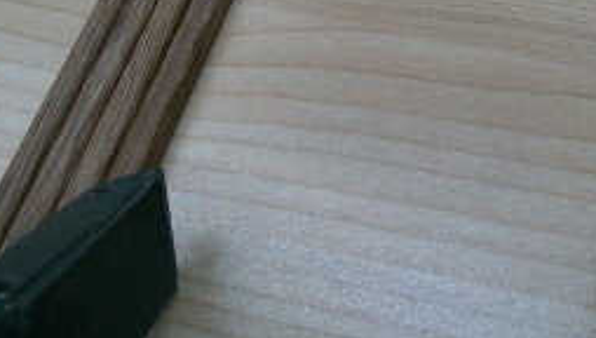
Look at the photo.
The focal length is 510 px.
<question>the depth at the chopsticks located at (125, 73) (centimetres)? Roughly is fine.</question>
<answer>12 centimetres</answer>
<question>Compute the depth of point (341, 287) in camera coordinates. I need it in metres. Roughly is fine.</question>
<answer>0.10 metres</answer>
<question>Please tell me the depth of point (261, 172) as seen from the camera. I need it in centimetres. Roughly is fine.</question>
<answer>11 centimetres</answer>
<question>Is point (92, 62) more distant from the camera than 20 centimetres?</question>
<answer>no</answer>
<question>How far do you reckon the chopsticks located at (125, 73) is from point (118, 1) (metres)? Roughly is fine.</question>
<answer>0.02 metres</answer>
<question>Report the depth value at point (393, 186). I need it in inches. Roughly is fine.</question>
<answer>4 inches</answer>
